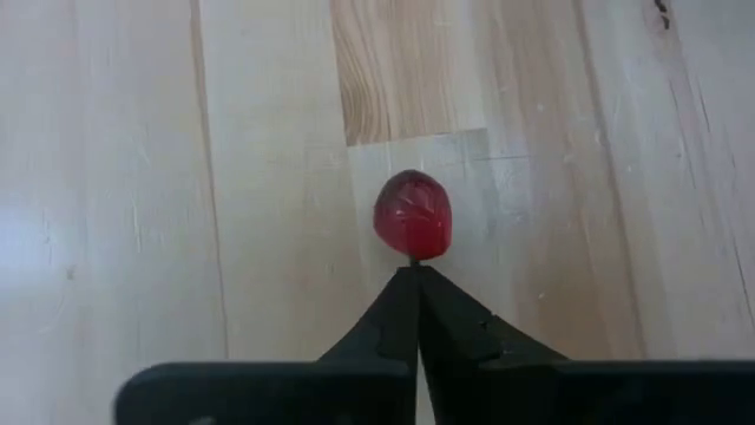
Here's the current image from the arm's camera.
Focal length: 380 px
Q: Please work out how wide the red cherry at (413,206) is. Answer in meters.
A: 0.022 m
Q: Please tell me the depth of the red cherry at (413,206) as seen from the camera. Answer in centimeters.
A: 9.8 cm
